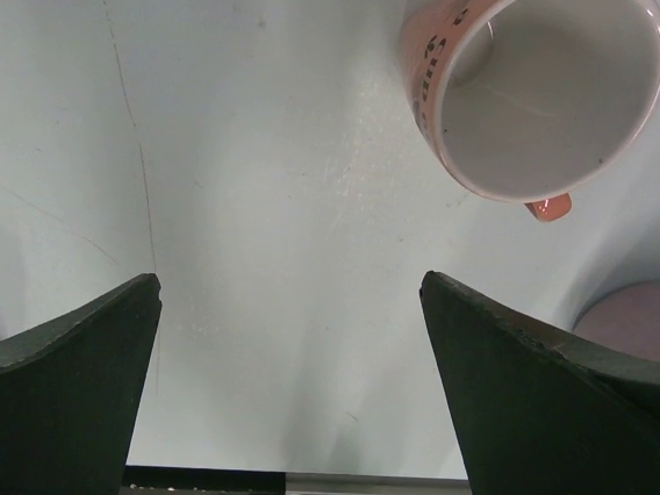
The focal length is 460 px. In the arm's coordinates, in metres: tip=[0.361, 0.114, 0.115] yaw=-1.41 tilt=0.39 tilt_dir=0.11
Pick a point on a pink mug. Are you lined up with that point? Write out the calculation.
Pink mug: at (532, 63)
Spot straight below the gripper: (282, 162)
Error right in the picture ≈ 0.100 m
Error up in the picture ≈ 0.055 m
Picture right, in the arm's axes = (cos(yaw), sin(yaw)) = (cos(-1.41), sin(-1.41)) = (0.160, -0.987)
Picture up, in the arm's axes = (-sin(yaw), cos(yaw)) = (0.987, 0.160)
Move = error right × picture right + error up × picture up = 0.100 × (0.160, -0.987) + 0.055 × (0.987, 0.160) = (0.070, -0.090) m
Target = tip + move = (0.361, 0.114) + (0.070, -0.090) = (0.431, 0.024) m
Length of the move = √(0.070² + (-0.090)²) = 0.114 m
Lined up (within 0.02 m)? 0.114 ≥ 0.02, so no
